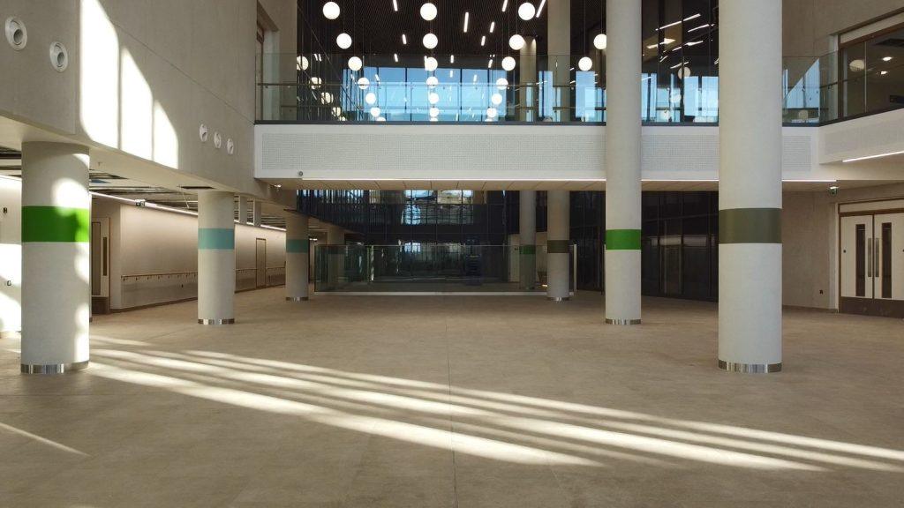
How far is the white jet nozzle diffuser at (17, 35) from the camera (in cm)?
755.5
